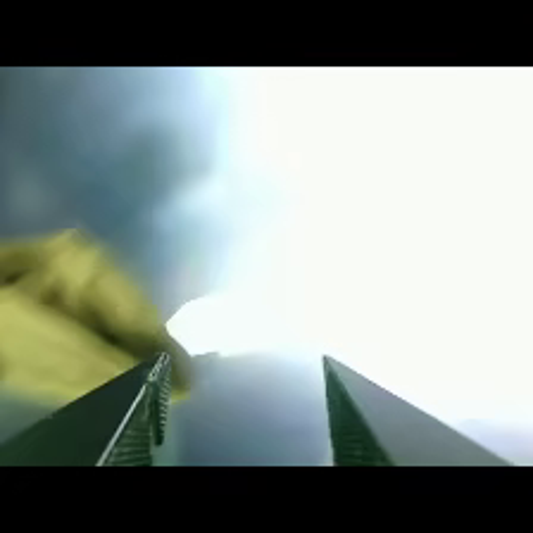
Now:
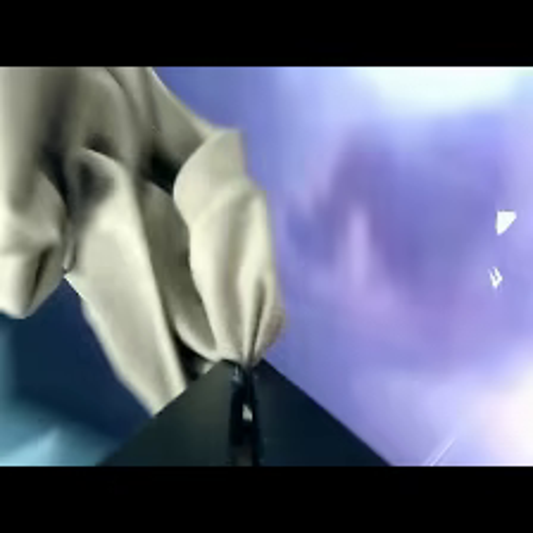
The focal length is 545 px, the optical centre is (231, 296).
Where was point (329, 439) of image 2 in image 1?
on the gripper
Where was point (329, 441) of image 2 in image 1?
on the gripper
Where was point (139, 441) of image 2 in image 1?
on the gripper
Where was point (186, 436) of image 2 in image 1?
on the gripper
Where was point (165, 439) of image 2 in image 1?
on the gripper
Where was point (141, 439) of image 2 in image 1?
on the gripper
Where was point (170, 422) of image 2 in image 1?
on the gripper
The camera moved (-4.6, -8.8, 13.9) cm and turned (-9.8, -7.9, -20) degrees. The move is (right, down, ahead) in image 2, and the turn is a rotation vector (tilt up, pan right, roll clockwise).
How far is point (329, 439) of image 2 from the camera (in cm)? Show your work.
Match in image 1: it moves with the camera, so can't triangulate
Depth by eye ≈ 11.0 cm
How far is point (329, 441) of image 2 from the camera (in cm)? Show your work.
Match in image 1: it moves with the camera, so can't triangulate
Depth by eye ≈ 10.8 cm
